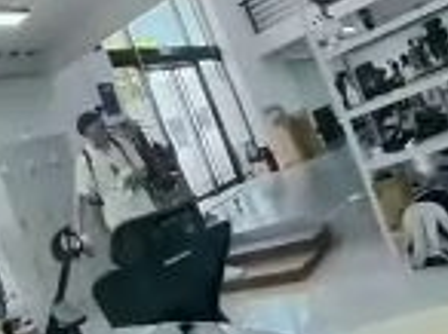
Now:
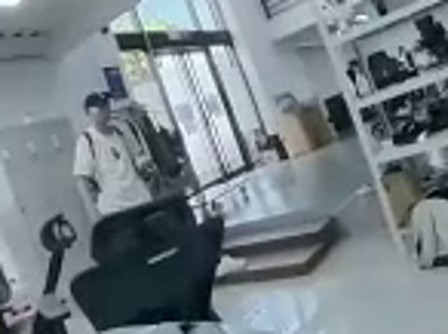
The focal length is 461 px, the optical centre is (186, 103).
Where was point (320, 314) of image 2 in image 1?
[316, 318]
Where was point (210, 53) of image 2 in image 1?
[199, 68]
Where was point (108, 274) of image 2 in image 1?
[125, 277]
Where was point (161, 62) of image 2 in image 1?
[152, 78]
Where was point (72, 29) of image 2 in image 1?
[66, 47]
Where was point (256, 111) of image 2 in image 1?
[246, 124]
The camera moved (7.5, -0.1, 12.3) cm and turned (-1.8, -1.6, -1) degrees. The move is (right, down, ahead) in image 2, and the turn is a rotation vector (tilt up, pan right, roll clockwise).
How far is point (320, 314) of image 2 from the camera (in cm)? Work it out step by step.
Same point in image 1: (316, 318)
Lens distortion: too large to triangulate
Estimated depth ≈ 242.2 cm
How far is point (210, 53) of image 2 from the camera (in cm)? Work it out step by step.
Same point in image 1: (199, 68)
Lens distortion: small
With the camera's turn undone = (199, 68) rotated by (1.8, 1.6, 1) degrees = (213, 54)
Shift in x = 213 - 210 = 3 px, too small to triangulate
Estimated depth ≈ 534.3 cm
